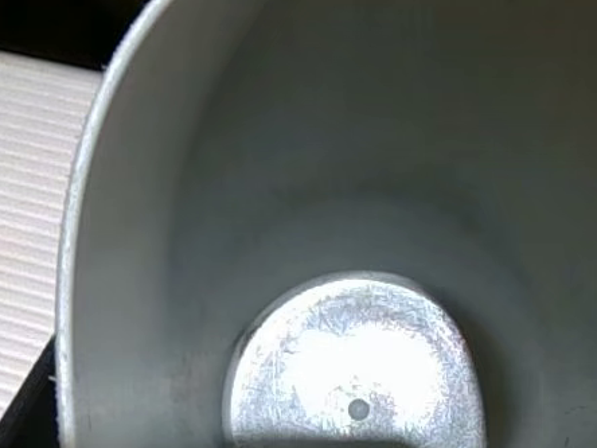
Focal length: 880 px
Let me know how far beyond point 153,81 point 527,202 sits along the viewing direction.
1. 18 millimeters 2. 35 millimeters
2.

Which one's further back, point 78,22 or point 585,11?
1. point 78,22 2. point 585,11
1.

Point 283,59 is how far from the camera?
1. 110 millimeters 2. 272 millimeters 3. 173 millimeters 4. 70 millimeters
1.

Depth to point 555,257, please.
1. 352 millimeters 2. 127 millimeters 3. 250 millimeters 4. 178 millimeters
2.

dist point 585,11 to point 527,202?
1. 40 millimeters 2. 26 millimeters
1.

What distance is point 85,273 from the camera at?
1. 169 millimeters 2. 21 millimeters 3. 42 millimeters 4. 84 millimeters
4.

